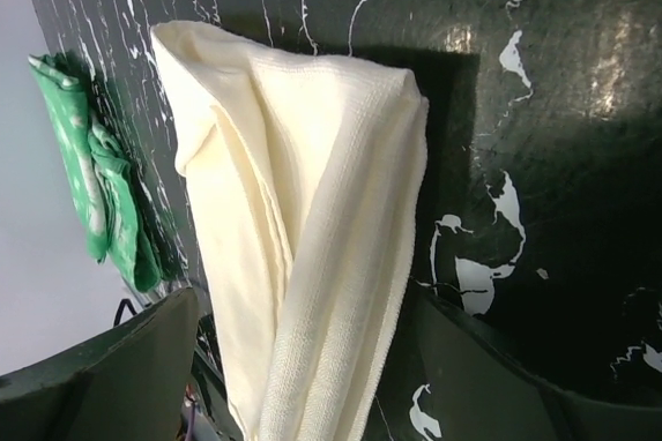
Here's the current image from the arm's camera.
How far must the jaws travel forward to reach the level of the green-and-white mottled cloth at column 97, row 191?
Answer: 28.6 cm.
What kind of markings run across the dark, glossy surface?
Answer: White marble-like veins and patches
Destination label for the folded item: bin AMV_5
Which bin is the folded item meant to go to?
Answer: Bin AMV_5
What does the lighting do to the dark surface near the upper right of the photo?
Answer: It leaves bright, glaring reflections on the shiny surface.
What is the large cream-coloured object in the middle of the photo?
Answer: It is a folded piece of soft fabric, such as a cloth or garment.
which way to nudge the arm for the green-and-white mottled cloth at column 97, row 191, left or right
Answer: Left.
